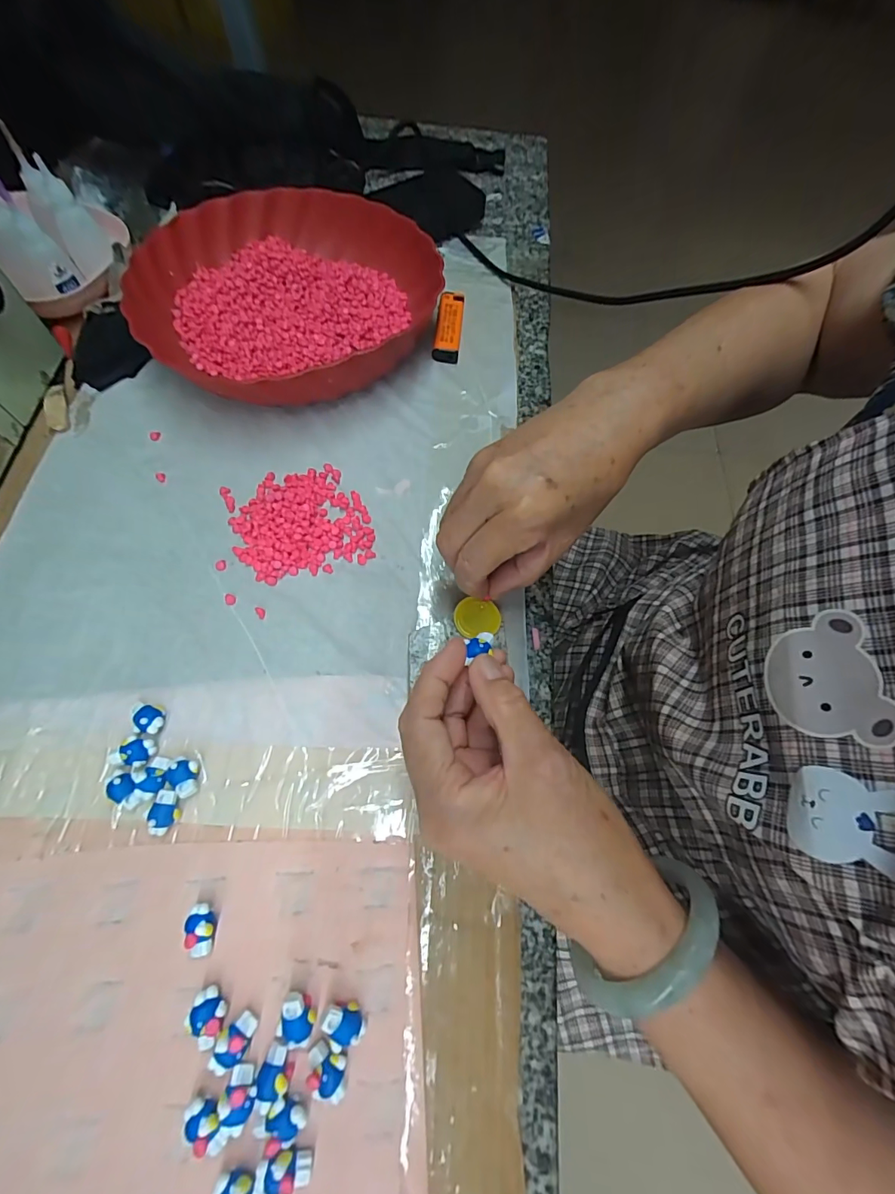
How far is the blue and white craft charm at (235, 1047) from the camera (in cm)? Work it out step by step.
Endpoints: (248, 1009), (218, 1077)
Actual span ≈ 3.3 cm
Apparent span = √((248 - 218)² + (1077 - 1009)²) = 74 px
Focal length ≈ 450 px
Distance = focal length · actual span / apparent span = 450 · 3.3 / 74 = 20.1 cm
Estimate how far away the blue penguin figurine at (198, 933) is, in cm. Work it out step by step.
Endpoints: (203, 901), (195, 958)
Actual span ≈ 2.8 cm
Apparent span = √((203 - 195)² + (958 - 901)²) = 58 px
Distance = focal length · actual span / apparent span = 450 · 2.8 / 58 = 21.7 cm
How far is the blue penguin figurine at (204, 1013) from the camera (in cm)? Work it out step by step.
Endpoints: (219, 987), (196, 1042)
Actual span ≈ 2.8 cm
Apparent span = √((219 - 196)² + (1042 - 987)²) = 60 px
Distance = focal length · actual span / apparent span = 450 · 2.8 / 60 = 21.0 cm
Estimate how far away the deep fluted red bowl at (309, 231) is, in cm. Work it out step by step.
Endpoints: (122, 288), (443, 288)
Actual span ≈ 26.7 cm
Apparent span = 443 - 122 = 321 px
Distance = focal length · actual span / apparent span = 450 · 26.7 / 321 = 37.4 cm
